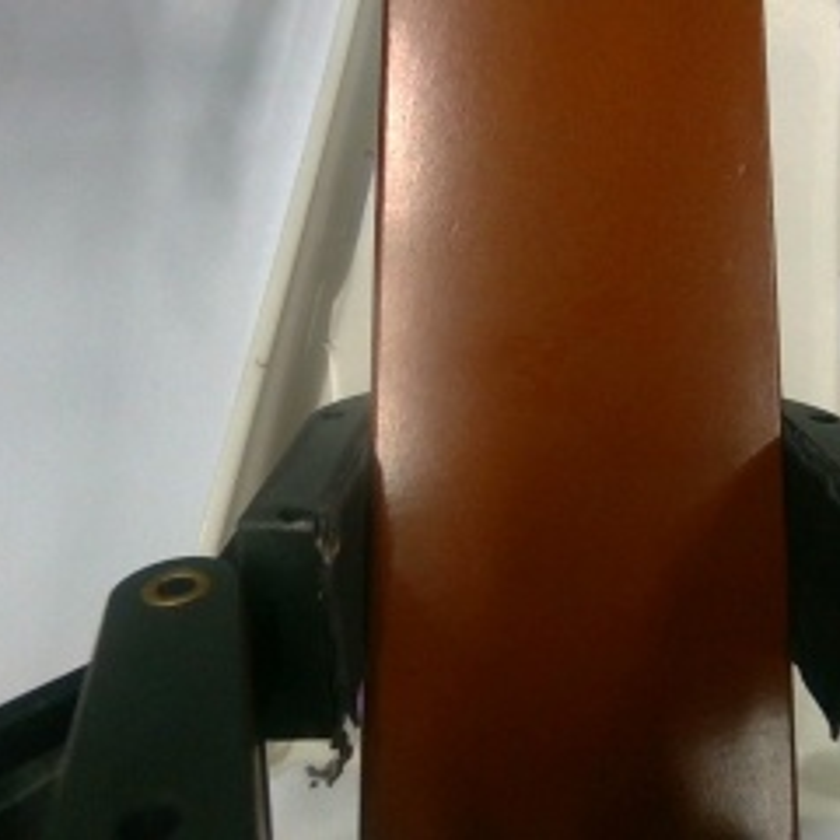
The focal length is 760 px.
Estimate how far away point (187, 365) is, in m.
0.22
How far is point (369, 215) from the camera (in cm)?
23.9
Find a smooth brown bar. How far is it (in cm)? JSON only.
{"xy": [582, 712], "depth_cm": 7.3}
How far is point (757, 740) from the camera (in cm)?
7.3
